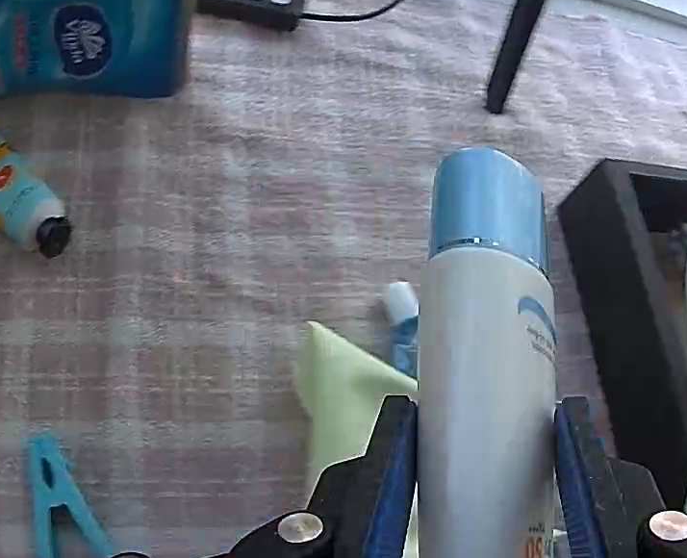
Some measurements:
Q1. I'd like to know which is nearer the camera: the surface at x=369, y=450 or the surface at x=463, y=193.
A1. surface at x=369, y=450

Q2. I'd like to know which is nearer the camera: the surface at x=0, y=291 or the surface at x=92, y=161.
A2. surface at x=0, y=291

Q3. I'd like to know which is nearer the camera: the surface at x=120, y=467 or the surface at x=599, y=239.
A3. surface at x=120, y=467

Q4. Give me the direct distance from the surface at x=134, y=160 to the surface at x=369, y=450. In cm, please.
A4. 20.6

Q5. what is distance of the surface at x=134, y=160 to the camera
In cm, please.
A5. 25.8

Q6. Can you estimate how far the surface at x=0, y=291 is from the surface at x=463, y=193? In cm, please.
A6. 19.8

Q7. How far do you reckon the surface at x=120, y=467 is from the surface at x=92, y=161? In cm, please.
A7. 13.4

